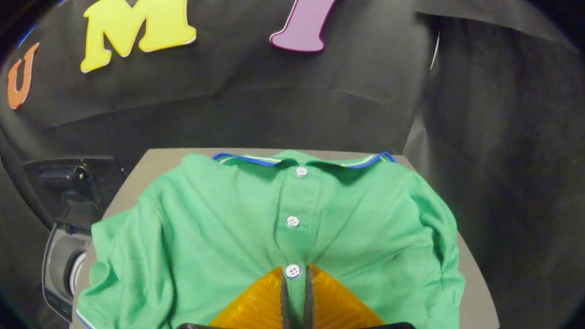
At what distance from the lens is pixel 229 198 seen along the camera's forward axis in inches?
6.52

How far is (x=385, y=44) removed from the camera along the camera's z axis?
1.499 feet

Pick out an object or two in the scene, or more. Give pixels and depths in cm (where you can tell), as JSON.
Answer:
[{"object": "green polo shirt", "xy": [211, 236], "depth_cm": 14.0}, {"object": "small washing machine", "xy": [61, 270]}, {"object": "grey table", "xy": [474, 304]}]

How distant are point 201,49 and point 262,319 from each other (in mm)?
587

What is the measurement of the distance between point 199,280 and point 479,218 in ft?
1.844

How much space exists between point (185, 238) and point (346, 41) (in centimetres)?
58.2

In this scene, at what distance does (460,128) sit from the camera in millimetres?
417

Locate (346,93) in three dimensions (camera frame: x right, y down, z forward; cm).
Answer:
(14.8, -22.8, 57.0)

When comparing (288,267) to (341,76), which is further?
(341,76)

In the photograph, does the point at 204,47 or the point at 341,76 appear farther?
the point at 341,76

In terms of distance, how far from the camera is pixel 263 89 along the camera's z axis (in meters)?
0.558

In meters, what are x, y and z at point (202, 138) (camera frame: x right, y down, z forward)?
(-0.269, -0.095, 0.621)

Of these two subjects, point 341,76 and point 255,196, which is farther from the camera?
point 341,76

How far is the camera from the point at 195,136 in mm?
610

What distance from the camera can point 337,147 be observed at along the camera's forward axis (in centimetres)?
67.9

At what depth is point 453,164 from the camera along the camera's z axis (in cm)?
45.1

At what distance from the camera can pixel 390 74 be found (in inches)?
20.22

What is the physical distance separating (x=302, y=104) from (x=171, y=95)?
0.365 metres
